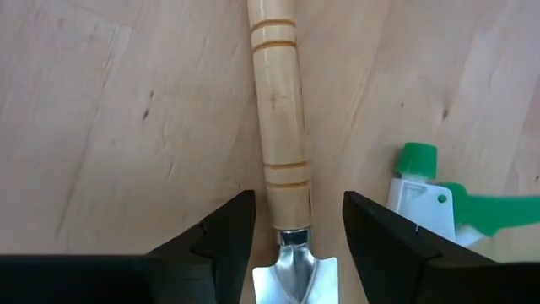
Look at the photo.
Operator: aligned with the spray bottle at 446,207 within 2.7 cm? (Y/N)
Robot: N
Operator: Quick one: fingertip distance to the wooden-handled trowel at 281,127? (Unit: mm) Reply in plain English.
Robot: The gap from the gripper tips to the wooden-handled trowel at 281,127 is around 32 mm.
